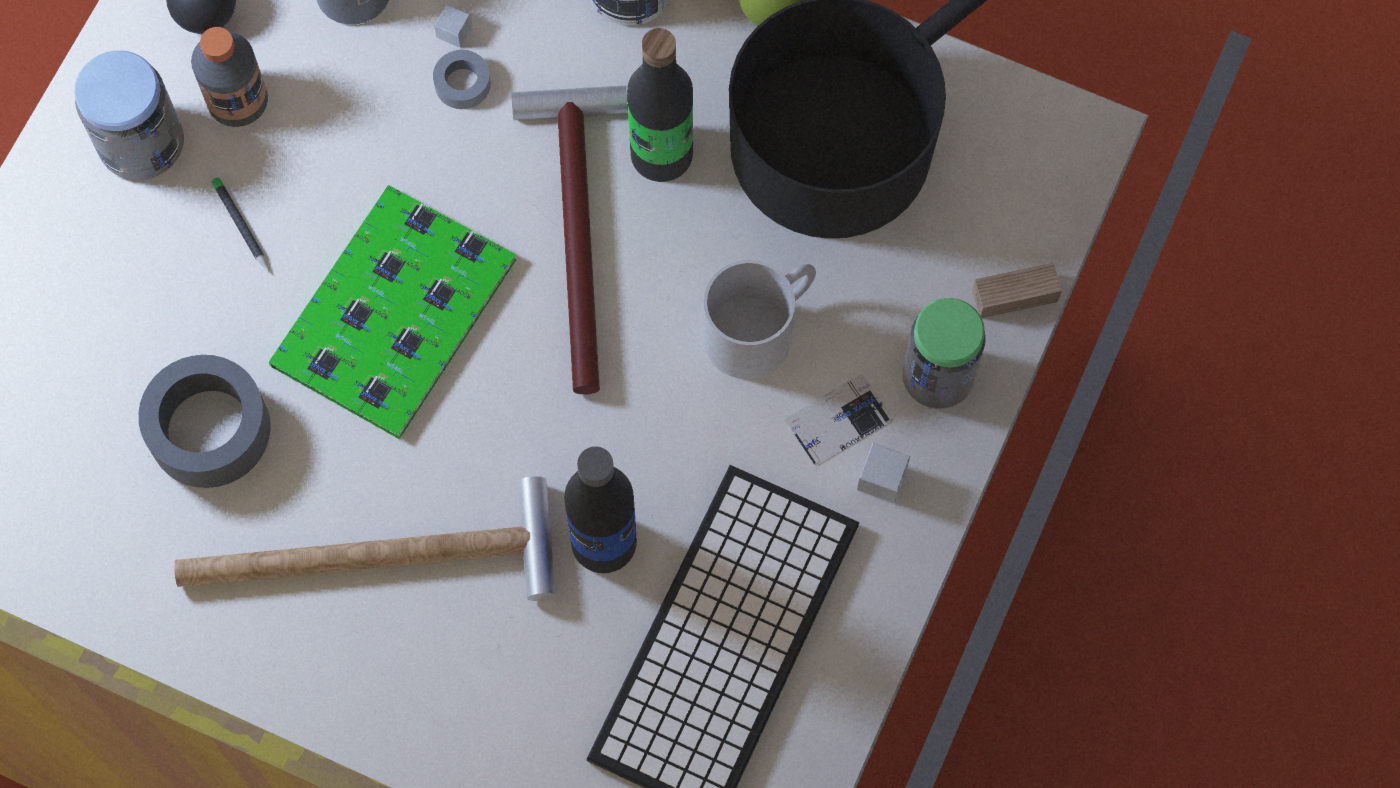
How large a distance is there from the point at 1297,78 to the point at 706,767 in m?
1.372

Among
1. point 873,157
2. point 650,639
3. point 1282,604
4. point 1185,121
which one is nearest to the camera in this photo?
point 650,639

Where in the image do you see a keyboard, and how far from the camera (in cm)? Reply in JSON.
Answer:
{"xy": [724, 638], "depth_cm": 237.7}

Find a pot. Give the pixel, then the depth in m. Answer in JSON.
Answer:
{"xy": [838, 113], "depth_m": 2.560}

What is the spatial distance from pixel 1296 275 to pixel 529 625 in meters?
1.212

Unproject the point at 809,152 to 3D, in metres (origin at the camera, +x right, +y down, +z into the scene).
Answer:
(0.105, -0.231, 2.546)

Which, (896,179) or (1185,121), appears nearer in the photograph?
(896,179)

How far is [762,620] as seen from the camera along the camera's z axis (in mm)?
2382

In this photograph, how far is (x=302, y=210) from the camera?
2529 mm

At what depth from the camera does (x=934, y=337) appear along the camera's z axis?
2.356m

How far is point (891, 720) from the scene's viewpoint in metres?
2.987

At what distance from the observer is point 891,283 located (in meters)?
2.506

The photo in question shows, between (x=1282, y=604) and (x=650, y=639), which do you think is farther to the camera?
(x=1282, y=604)

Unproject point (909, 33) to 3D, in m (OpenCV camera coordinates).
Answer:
(0.195, -0.336, 2.478)

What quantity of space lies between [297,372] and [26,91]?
969 millimetres

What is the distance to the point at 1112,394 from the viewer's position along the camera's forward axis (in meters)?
3.117

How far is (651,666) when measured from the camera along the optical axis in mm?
2365

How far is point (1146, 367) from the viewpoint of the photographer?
3129 millimetres

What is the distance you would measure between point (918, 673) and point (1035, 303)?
0.657 meters
